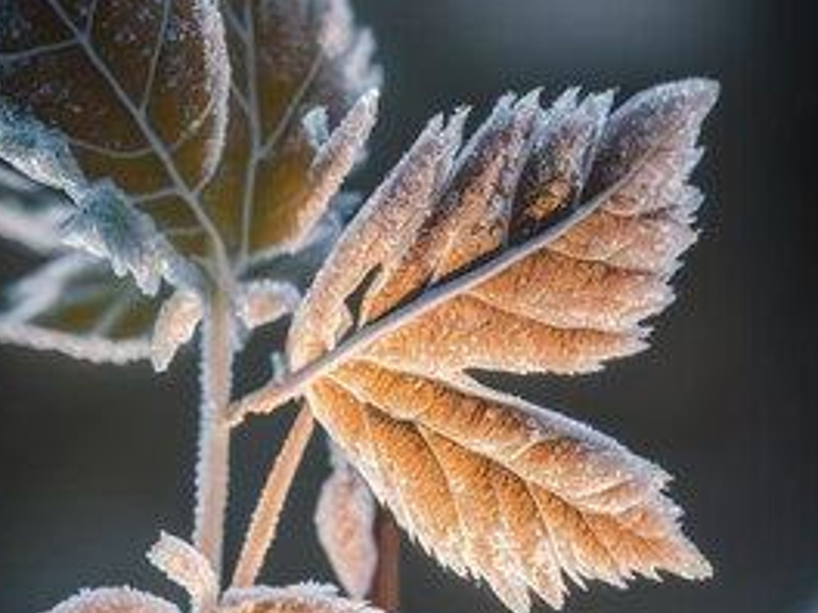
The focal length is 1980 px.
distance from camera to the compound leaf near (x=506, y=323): 0.18 metres
